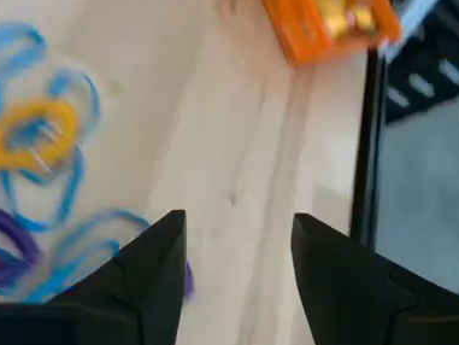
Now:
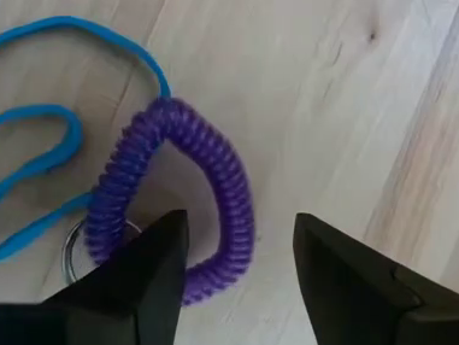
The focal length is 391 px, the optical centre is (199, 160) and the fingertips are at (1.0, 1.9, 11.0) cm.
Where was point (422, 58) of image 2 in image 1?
[257, 210]
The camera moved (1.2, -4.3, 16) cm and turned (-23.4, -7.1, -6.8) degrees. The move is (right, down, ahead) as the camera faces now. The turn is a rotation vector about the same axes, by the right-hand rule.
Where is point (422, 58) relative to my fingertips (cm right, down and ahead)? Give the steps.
Match in image 1: (257, 210)
Lens distortion: small
Without the rotation = (257, 210) rotated by (23.4, 7.1, 6.8) degrees = (314, 57)
Disparity in x = 314 - 422 = -108 px
Pixels from centre = 314 - 199 = 115 px
Depth = (focal length * move right - pixels from centre * move ahead) / disparity = (391 * 1.2 - 115 * 16) / (-108) = (469.2 - 1840) / (-108) = -1370.8 / (-108) = 12.7 cm
Right of the camera = (x - centre x) * depth / focal length = (422 - 199) * 12.7 / 391 = 7.2 cm
Down from the camera = (y - centre y) * depth / focal length = (58 - 160) * 12.7 / 391 = -3.3 cm
Offset = (right, down, depth) - fingertips = (7.2, -3.3, 12.7) - (1.0, 1.9, 11.0) = (6.2, -5.2, 1.7) cm
Would closing now pinch that exact spot? no
